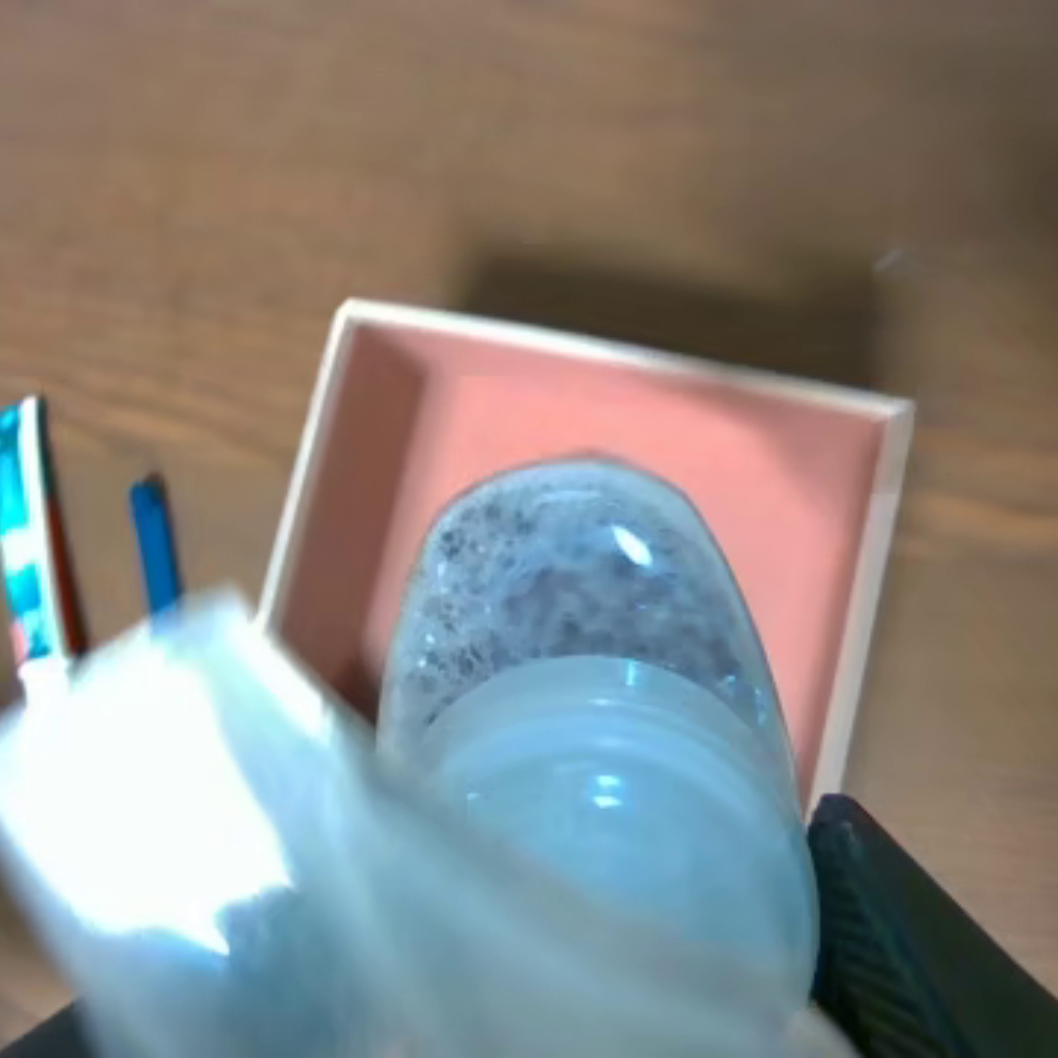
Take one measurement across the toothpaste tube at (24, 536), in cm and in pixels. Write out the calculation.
Physical size ≈ 13.5 cm
Edges: (9, 409), (44, 692)
Apparent size = √((44 − 9)² + (692 − 409)²) = 285 px
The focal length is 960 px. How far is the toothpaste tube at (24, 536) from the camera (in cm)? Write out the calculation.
Depth = focal length × physical size / apparent size = 960 × 13.5 / 285 = 45.5 cm
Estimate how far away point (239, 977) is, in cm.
6.4
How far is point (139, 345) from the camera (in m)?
0.440
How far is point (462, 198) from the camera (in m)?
0.421
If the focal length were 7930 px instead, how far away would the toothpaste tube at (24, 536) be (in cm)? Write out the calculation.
Depth = focal length × physical size / apparent size = 7930 × 13.5 / 285 = 375.6 cm
